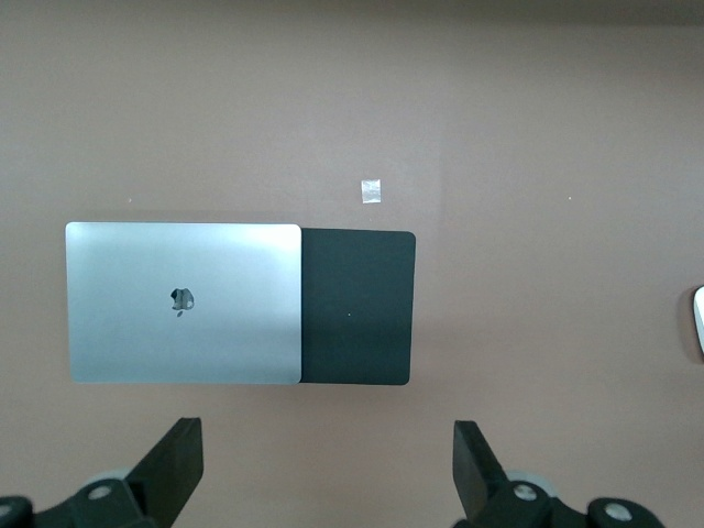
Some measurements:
how far the point at [569, 155] from the point at [136, 68]
I need it in centimeters. Tell me briefly.
Answer:
I'd say 57.3 cm.
Estimate the real-world distance between the point at [498, 444] and the point at [672, 165]. I need it in centimeters. Tell me briefly.
Answer:
roughly 44.3 cm
How much distance separates the camera from the point at [631, 384] (centimeters)? Tell me briefly.
Answer:
58.5 cm.
Compute the norm of the vector from the point at [631, 384] to the point at [595, 68]. I need it in centimeters. Tell me briefly.
Answer:
They're about 42.8 cm apart.
Find the depth of the point at [136, 68]. I need it in centimeters. Tell me briefly.
Answer:
It's 54.2 cm away.
The point at [569, 155] is how far from the camera (centimeters)? Tell me briefly.
Answer:
Roughly 56.0 cm.
How far off is the point at [498, 444] from whoever took this picture (centimeters)? Tell me briefly.
Answer:
Around 58.8 cm.
Find the depth of the point at [375, 424]. I need it in centimeters. Tell me briefly.
Answer:
Estimated at 58.2 cm.
